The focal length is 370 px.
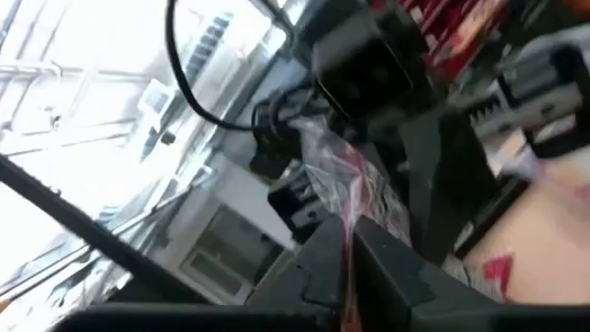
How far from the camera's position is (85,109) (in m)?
3.38

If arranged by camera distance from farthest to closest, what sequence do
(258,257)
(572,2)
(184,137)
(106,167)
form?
(258,257), (184,137), (106,167), (572,2)

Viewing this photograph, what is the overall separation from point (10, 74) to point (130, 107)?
1.52m

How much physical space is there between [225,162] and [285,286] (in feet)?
17.18

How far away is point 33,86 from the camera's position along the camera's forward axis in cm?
272.3

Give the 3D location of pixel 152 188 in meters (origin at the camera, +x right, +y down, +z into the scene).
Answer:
(-1.853, 0.295, 4.799)

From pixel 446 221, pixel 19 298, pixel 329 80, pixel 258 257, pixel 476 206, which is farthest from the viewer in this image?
pixel 258 257

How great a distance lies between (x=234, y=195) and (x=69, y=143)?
2281 mm

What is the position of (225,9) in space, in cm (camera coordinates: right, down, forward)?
(-74.6, -169.1, 396.0)

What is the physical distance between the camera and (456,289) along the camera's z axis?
0.201 feet

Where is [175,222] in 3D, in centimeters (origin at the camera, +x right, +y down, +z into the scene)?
(-168.9, 79.6, 519.1)

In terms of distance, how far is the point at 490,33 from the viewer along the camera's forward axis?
2.73 metres

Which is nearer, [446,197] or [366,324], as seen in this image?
[366,324]

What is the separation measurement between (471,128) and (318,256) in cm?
13.1

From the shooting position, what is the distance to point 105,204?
4.33 m

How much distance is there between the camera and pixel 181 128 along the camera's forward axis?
4706 millimetres

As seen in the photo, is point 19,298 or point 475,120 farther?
point 19,298

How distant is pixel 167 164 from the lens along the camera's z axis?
476.7cm

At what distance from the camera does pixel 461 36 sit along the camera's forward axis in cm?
290.3

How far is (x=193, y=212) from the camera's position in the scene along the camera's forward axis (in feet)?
17.20

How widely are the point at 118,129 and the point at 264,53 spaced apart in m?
1.91

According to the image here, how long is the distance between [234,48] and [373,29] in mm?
4370

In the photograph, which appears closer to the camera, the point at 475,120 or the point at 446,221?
the point at 446,221
